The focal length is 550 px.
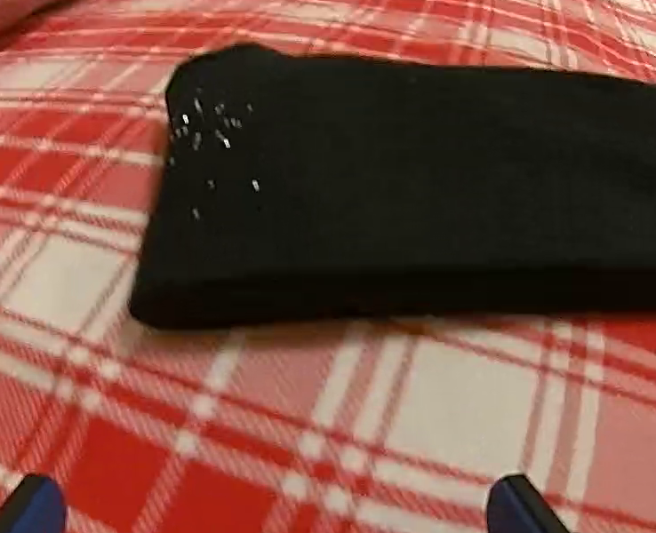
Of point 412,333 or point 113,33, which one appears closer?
point 412,333

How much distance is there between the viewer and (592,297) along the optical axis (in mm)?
190

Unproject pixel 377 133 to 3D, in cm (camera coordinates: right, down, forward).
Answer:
(2.1, -5.5, 21.8)

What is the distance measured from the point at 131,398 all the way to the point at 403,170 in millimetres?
131

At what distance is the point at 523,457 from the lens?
6.35 inches

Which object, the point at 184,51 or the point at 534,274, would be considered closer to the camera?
the point at 534,274

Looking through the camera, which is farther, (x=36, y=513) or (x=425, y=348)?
(x=425, y=348)

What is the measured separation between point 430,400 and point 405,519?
41mm

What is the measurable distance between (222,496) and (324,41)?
32.1cm

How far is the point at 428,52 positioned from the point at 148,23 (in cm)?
23.4

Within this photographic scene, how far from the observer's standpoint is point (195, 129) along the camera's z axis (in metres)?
0.221

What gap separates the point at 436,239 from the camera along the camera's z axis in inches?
7.20

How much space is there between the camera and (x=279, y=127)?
0.220 metres

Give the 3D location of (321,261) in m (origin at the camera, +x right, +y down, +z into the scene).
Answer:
(-0.002, -0.002, 0.178)

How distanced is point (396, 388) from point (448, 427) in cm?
2.2

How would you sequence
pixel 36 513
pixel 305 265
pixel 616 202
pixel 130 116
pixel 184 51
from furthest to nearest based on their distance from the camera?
pixel 184 51, pixel 130 116, pixel 616 202, pixel 305 265, pixel 36 513

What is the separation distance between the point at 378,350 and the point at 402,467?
1.69 inches

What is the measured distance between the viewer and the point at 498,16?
1.448 ft

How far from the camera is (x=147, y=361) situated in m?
0.187

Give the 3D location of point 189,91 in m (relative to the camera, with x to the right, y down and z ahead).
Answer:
(-0.063, -0.083, 0.241)

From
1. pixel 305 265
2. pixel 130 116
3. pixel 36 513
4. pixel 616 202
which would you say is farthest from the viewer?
pixel 130 116

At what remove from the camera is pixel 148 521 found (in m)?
0.153

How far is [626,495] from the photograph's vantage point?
150 mm
